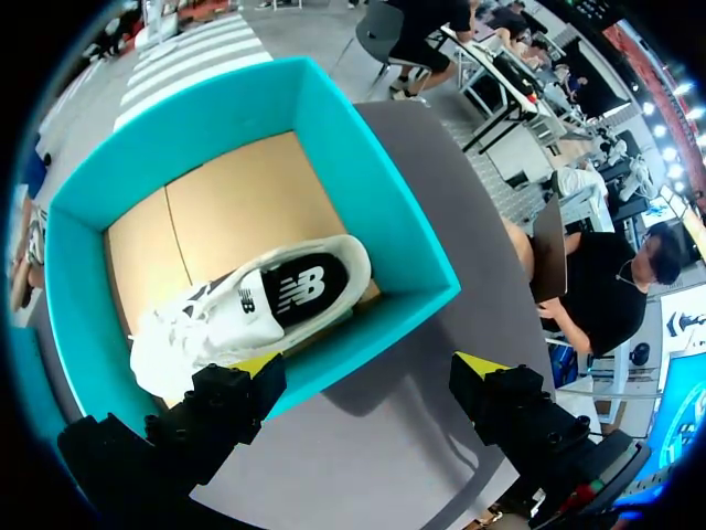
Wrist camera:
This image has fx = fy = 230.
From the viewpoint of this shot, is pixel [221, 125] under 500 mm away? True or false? true
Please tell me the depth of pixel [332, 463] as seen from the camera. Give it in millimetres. 236
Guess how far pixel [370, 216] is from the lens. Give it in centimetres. 23.2
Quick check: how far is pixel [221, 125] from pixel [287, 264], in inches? 7.9
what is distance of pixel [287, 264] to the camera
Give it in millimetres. 212
